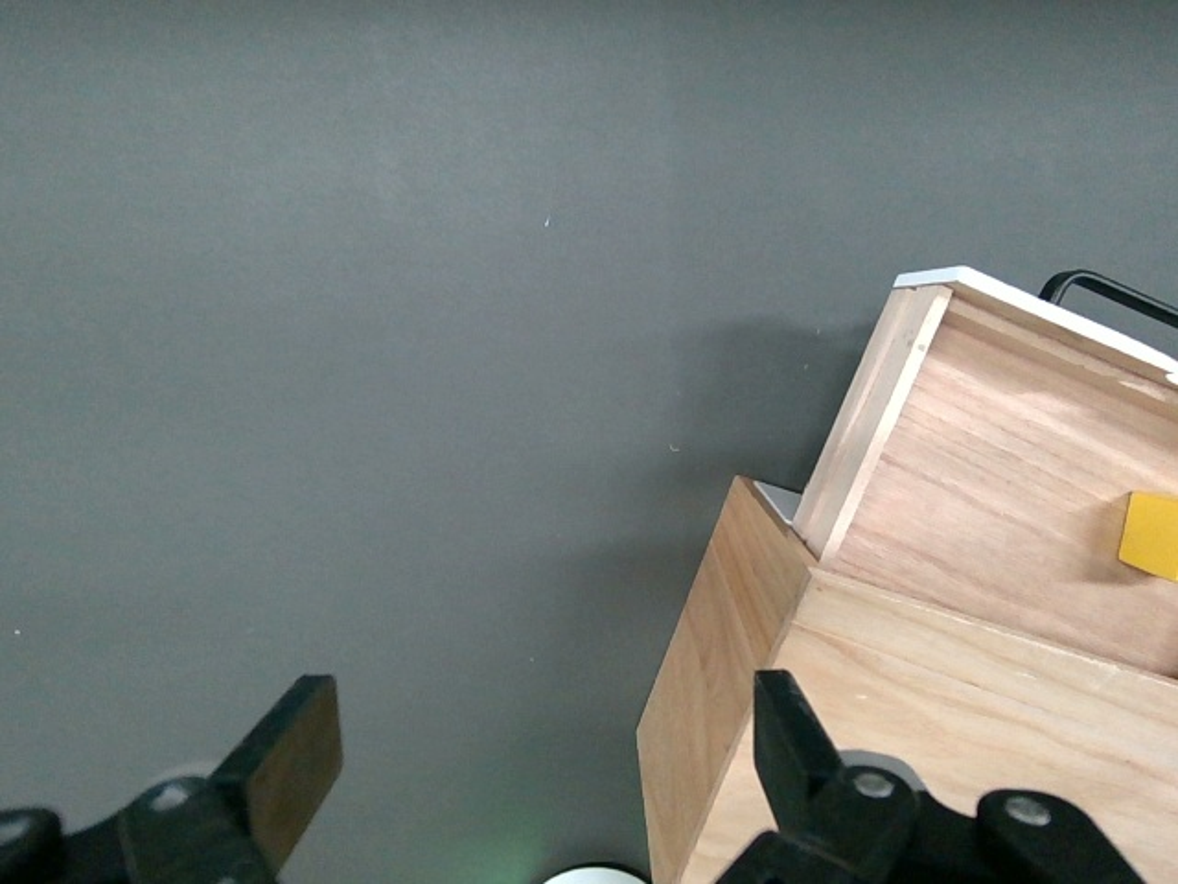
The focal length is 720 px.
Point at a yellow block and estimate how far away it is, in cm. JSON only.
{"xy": [1151, 520], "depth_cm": 45.7}
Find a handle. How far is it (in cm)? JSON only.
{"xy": [1090, 280], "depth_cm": 42.3}
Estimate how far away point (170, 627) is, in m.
0.628
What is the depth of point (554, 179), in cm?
54.0
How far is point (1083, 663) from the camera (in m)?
0.402
